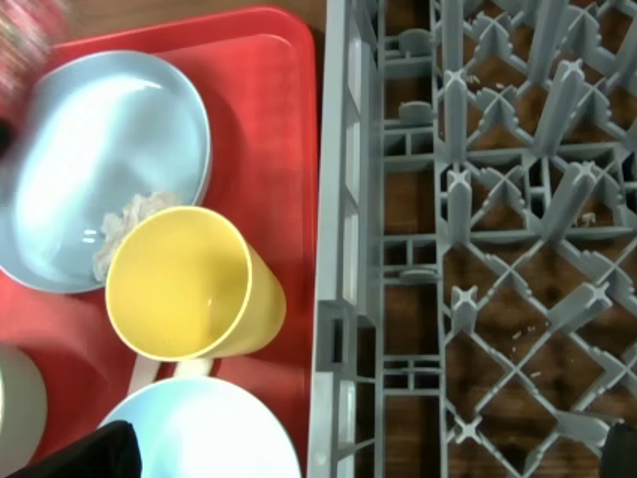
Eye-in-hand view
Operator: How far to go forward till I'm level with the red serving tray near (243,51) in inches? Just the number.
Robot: 12.8
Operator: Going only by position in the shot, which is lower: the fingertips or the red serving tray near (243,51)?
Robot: the fingertips
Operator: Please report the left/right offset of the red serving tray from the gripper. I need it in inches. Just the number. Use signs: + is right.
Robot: -3.8
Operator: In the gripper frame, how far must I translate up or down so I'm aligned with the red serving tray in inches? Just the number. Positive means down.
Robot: -2.7
